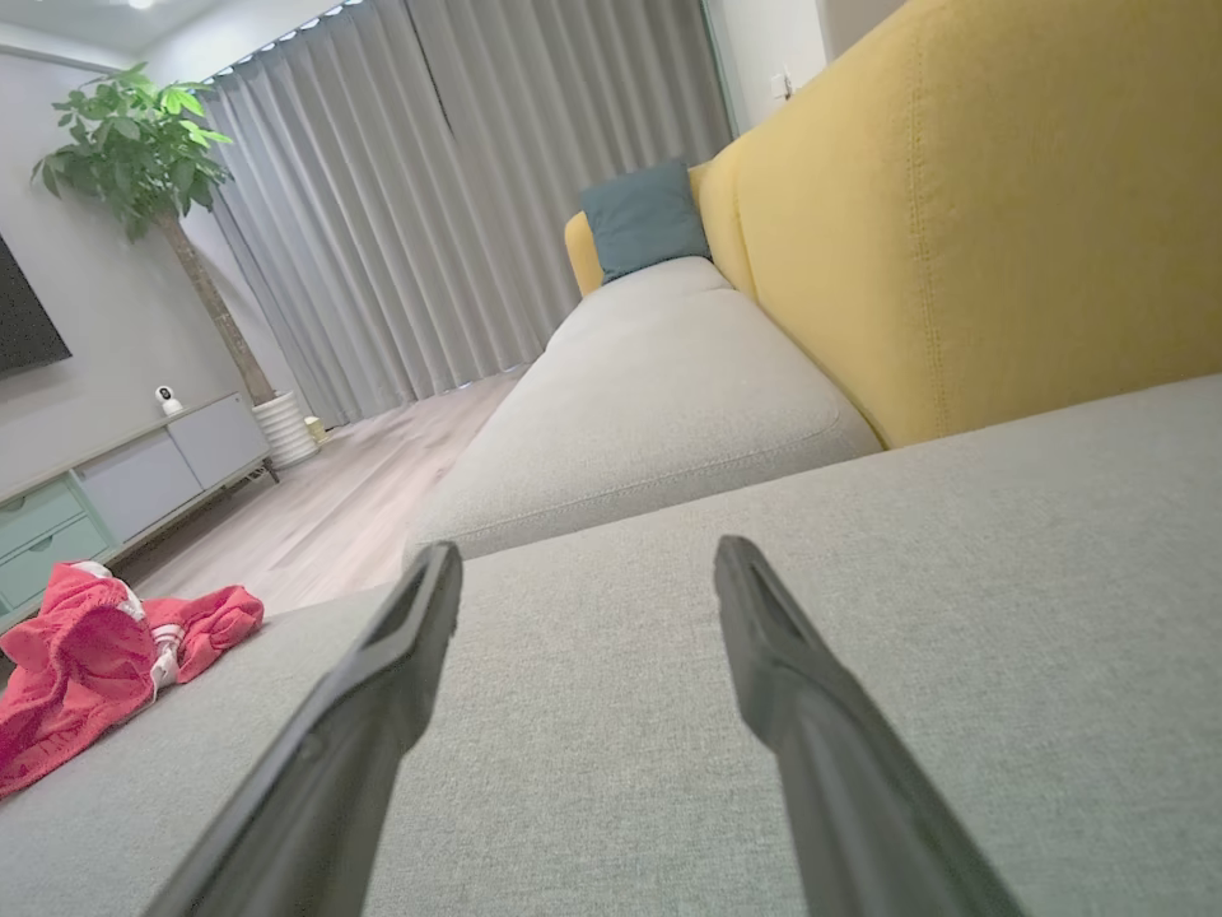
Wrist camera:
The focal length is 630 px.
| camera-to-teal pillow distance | 2599 millimetres |
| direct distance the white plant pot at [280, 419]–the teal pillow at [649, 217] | 2195 millimetres |
